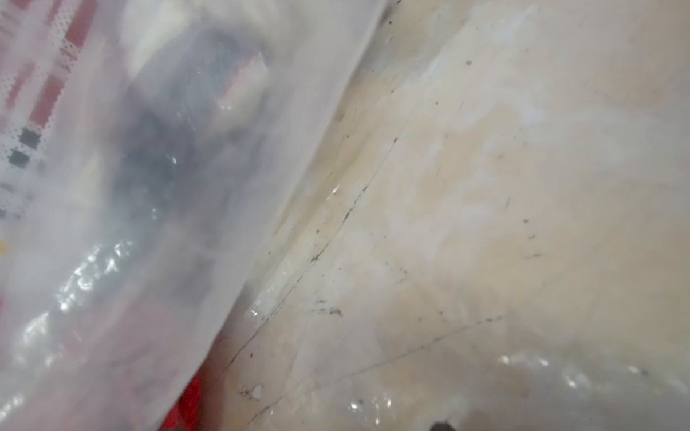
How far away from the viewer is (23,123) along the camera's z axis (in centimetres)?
48.4

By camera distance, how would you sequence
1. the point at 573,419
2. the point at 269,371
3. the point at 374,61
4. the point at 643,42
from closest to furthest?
1. the point at 573,419
2. the point at 643,42
3. the point at 269,371
4. the point at 374,61

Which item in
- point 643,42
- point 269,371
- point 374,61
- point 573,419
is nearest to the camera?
point 573,419

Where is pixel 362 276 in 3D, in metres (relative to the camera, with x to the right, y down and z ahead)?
(0.006, 0.021, 0.141)

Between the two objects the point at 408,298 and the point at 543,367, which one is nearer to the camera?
the point at 543,367

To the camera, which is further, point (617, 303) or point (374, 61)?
point (374, 61)

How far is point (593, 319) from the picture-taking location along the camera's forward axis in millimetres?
97

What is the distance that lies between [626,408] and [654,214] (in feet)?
0.136

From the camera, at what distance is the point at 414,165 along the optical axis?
146 mm

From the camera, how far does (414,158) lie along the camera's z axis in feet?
0.483

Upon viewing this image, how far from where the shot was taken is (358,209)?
0.154 meters

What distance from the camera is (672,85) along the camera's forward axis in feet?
0.352

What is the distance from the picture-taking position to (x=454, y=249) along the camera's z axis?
0.408ft

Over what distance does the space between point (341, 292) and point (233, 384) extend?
0.215ft

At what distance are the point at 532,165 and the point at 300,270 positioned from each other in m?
0.091

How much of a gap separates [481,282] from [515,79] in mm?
64

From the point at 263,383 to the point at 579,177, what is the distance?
12.6 centimetres

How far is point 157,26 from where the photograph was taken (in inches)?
6.92

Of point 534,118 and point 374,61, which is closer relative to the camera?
point 534,118

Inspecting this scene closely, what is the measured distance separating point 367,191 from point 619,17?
0.087 metres

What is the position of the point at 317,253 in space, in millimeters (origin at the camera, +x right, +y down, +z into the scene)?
(-12, 15, 159)

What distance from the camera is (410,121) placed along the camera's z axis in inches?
6.13

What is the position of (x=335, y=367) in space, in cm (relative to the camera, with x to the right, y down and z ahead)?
(-0.4, 5.0, 13.3)
